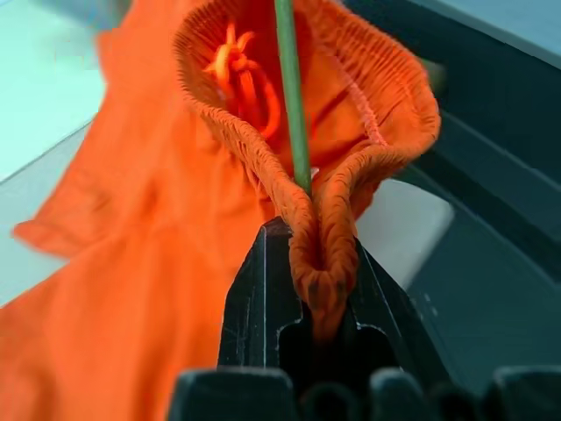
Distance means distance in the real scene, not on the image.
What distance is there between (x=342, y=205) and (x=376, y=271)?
0.049 ft

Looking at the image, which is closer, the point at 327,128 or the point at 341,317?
the point at 341,317

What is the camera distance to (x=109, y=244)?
0.223 m

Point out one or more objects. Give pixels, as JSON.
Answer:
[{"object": "wire hanger", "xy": [289, 88]}]

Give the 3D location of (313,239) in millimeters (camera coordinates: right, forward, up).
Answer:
(8, 70, -6)

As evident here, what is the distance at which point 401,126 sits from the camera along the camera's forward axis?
121 mm

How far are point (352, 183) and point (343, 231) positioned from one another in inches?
0.45

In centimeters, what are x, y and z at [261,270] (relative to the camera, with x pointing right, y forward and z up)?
(-0.3, 6.7, -1.2)

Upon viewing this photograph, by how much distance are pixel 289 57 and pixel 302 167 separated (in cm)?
2.9

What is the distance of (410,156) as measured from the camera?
93 mm

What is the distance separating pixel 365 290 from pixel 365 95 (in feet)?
0.299

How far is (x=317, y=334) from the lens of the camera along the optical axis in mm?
62

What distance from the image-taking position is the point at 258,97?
13.2 cm

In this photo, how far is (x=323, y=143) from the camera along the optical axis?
135mm

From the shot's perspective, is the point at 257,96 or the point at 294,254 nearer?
the point at 294,254

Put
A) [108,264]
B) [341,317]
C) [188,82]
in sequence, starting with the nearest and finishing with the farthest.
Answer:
[341,317] → [188,82] → [108,264]

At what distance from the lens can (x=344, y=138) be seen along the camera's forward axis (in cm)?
13.3

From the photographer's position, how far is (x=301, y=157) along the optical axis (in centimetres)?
8.8
